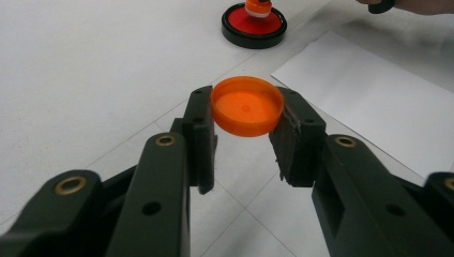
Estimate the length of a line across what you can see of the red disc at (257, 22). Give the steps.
True size ≈ 5.5 cm
Endpoints: (228, 18), (280, 26)
Apparent size = √((280 − 228)² + (26 − 18)²) = 53 px
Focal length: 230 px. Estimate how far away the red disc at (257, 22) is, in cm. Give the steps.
Distance = focal length × true size ÷ apparent size = 230 × 5.5 ÷ 53 = 23.9 cm
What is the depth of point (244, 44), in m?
0.232
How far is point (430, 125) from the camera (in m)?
0.188
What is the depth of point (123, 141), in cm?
16.5
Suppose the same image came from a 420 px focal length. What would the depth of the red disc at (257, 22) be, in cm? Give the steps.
Distance = focal length × true size ÷ apparent size = 420 × 5.5 ÷ 53 = 43.6 cm
